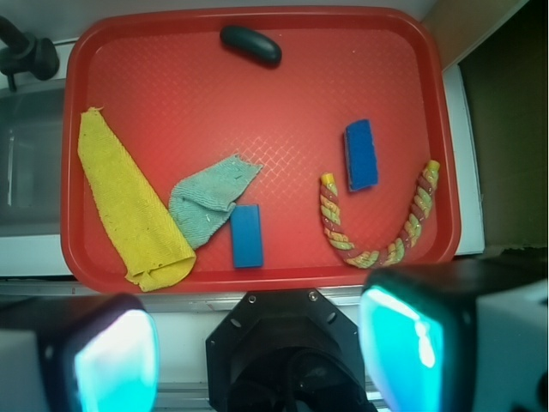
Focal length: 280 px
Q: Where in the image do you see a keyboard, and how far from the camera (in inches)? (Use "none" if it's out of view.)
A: none
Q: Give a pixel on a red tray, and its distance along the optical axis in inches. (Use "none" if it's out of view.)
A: (257, 95), 12 inches
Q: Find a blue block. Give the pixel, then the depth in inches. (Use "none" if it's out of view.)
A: (361, 154), 11 inches
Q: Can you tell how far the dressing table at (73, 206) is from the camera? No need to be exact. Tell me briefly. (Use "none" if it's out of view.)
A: none
